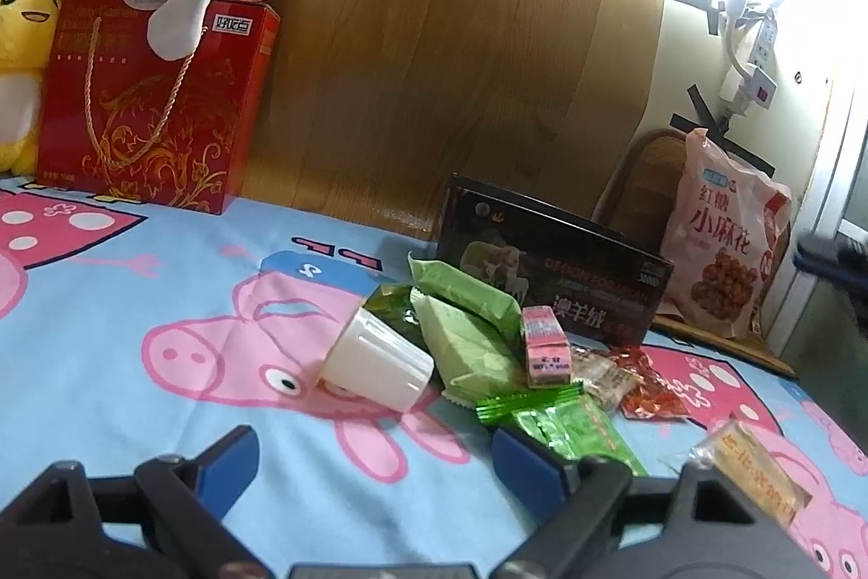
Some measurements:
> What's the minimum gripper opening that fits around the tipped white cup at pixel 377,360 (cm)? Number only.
4.5
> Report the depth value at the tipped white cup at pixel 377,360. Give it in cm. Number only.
20.4
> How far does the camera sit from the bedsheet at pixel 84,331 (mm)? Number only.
200
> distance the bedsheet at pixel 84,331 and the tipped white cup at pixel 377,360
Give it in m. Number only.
0.145
